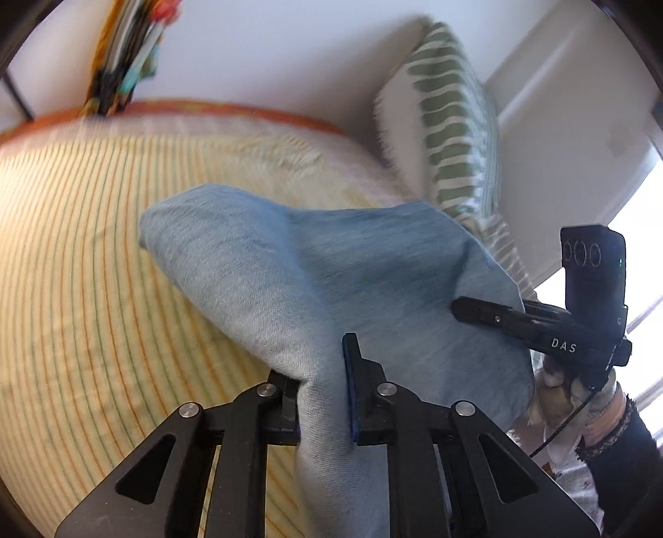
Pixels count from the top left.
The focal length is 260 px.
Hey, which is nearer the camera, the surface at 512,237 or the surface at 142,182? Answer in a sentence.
Depth-wise, of the surface at 512,237 and the surface at 142,182, the nearer is the surface at 142,182.

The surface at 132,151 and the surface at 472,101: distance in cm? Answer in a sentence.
A straight line from the surface at 132,151 to the surface at 472,101 would be 62.4 cm long.

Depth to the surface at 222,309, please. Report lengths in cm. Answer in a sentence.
From the lens, the surface at 222,309 is about 9.4 cm away.

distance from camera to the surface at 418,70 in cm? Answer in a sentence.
The camera sees the surface at 418,70 at a depth of 38.4 cm.

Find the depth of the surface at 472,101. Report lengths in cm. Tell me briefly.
The surface at 472,101 is at a depth of 39.5 cm.

